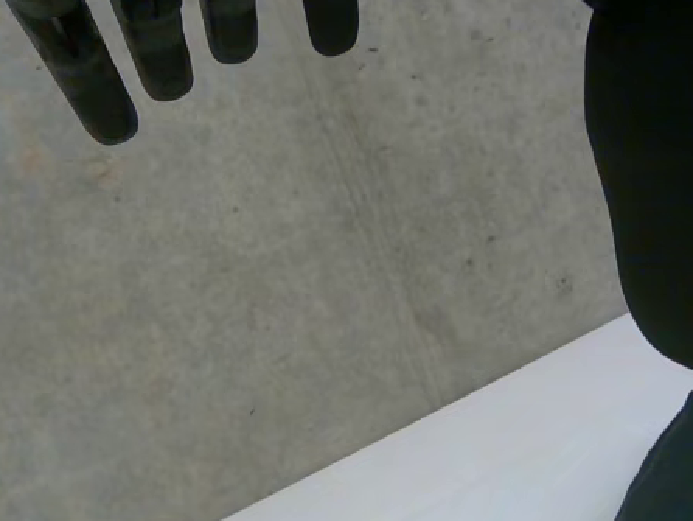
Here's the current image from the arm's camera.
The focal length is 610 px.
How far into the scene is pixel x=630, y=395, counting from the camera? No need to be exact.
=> 66cm
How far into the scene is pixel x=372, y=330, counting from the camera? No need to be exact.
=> 72cm
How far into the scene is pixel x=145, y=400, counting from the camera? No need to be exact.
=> 66cm
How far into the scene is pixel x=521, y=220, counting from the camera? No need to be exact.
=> 75cm
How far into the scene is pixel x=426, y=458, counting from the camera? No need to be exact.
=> 66cm
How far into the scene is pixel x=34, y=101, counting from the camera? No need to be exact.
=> 61cm
